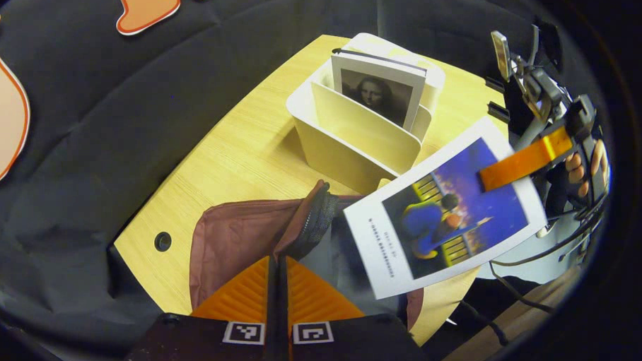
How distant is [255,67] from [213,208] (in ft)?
1.504

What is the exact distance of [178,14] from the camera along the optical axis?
0.239 m

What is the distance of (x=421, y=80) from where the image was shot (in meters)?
0.298

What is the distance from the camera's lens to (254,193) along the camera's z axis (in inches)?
18.90

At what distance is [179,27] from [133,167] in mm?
350

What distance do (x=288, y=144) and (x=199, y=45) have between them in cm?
33.7

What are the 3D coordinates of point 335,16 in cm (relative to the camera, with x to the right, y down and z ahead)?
(10.7, -71.8, 66.8)

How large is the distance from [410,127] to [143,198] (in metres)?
0.636

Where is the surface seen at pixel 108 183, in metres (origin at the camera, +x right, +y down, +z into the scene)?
(-0.430, 0.012, 0.312)

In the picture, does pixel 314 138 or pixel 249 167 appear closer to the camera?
pixel 314 138

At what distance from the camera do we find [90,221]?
0.294m

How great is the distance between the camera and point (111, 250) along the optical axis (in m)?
0.377

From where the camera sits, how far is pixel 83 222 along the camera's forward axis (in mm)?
275

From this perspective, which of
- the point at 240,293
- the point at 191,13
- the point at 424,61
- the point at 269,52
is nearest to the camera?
the point at 240,293

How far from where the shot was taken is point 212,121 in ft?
1.741

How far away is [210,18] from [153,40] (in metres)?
0.145

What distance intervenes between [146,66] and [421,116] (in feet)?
1.759

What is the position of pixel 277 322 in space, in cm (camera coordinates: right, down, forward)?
(-1.4, 6.8, 7.7)

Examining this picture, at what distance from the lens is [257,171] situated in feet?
1.662

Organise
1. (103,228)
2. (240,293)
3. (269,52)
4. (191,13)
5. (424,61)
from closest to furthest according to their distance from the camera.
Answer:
1. (240,293)
2. (191,13)
3. (103,228)
4. (424,61)
5. (269,52)

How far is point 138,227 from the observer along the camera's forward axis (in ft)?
1.383

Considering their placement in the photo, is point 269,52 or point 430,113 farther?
point 269,52
